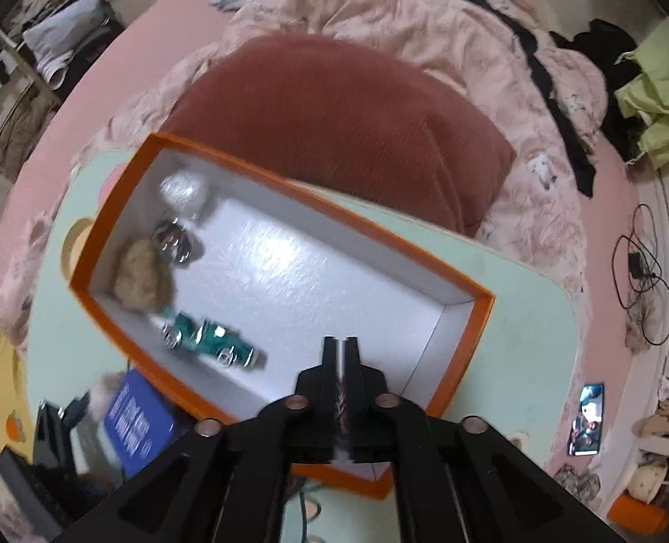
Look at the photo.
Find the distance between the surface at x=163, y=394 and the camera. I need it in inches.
Approximately 5.1 in.
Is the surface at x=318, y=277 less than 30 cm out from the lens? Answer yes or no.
Yes
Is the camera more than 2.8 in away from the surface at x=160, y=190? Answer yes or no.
Yes
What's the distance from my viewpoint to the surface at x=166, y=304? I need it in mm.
Estimated at 180 mm.
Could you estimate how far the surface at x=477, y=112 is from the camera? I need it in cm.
Depth: 23.1 cm.
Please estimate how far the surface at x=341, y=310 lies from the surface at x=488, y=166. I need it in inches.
Around 7.9 in, point to point.
